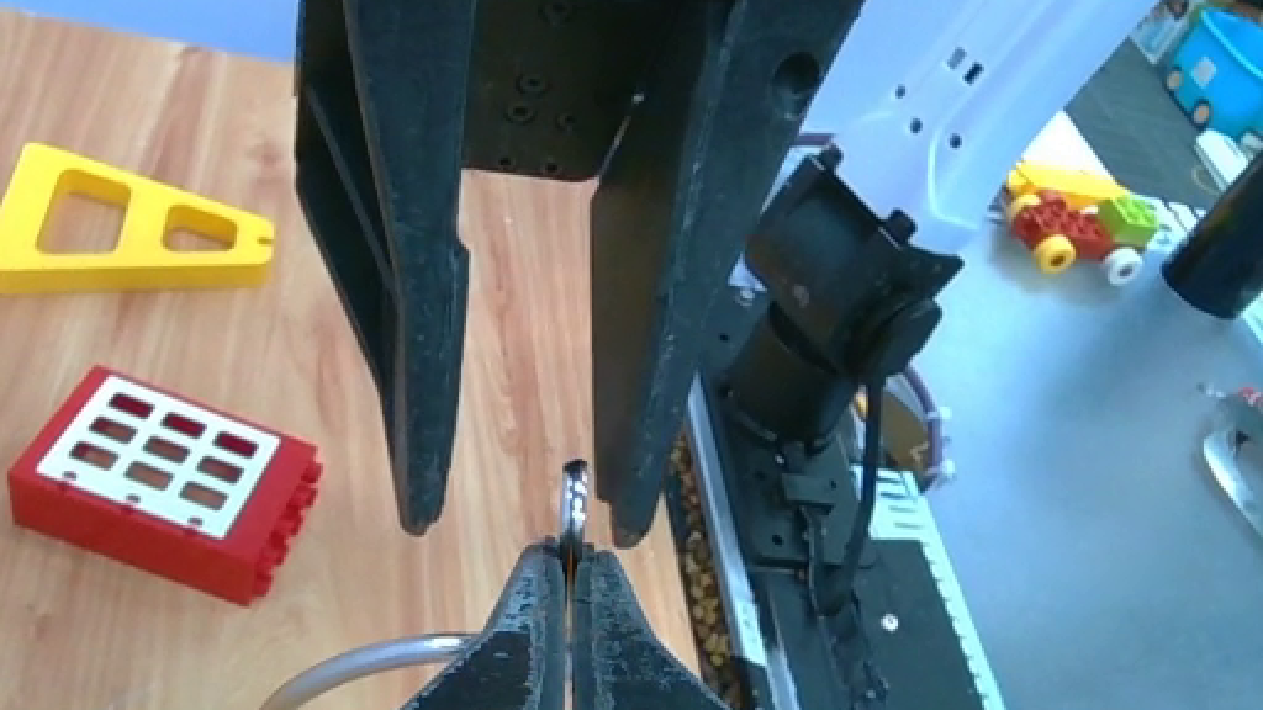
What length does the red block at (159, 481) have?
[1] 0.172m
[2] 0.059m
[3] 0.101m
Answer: 3
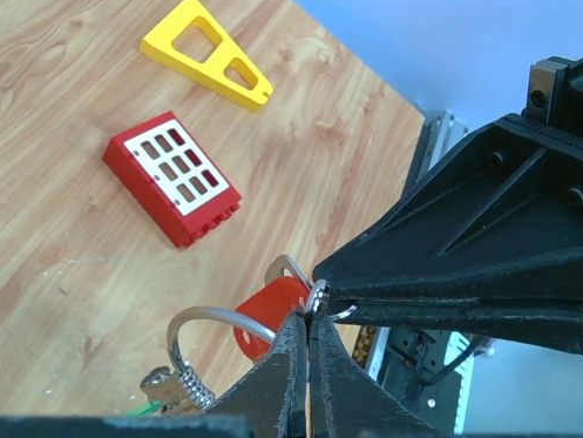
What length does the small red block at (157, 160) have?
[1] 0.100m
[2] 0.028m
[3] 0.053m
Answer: 1
